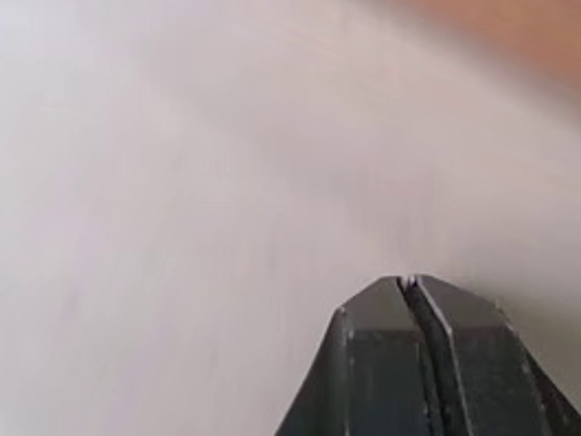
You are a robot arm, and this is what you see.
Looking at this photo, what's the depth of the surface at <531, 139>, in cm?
11cm.
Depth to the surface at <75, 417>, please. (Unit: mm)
108mm.
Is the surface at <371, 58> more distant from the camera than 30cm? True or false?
False.
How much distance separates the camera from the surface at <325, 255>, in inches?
4in.
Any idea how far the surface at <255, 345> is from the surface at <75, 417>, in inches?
1in.
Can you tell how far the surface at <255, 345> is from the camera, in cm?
11cm.
